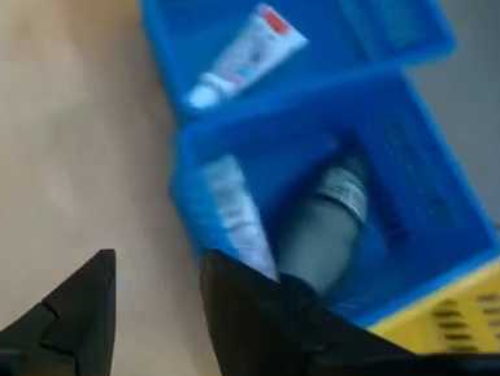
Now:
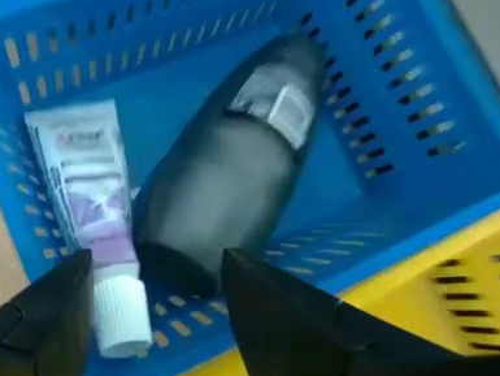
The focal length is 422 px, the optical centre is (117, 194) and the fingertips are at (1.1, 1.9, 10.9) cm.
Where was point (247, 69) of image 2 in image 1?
[325, 167]
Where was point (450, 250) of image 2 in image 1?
[449, 292]
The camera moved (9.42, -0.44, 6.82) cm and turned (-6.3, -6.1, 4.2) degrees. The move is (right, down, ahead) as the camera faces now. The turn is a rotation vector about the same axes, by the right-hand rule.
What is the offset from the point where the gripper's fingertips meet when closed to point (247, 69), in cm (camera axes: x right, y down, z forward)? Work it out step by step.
Match in image 1: (325, 167)
Lens distortion: small
With the camera's turn undone = (325, 167) rotated by (6.3, 6.1, -4.2) degrees = (384, 99)
Shift in x = 384 - 247 = 137 px
Pixels from centre = 384 - 117 = 267 px
Depth = (focal length × move right - pixels from centre × move ahead) / shift = (422 × 9.42 - 267 × 6.82) / 137 = (3975.24 - 1820.94) / 137 = 2154.3 / 137 = 15.7 cm
Right of the camera = (x - centre x) × depth / focal length = (247 - 117) × 15.7 / 422 = 4.8 cm
Down from the camera = (y - centre y) × depth / focal length = (69 - 194) × 15.7 / 422 = -4.7 cm
Offset = (right, down, depth) - fingertips = (4.8, -4.7, 15.7) - (1.1, 1.9, 10.9) = (3.7, -6.6, 4.8) cm
Would the fingertips close on that exact spot? no
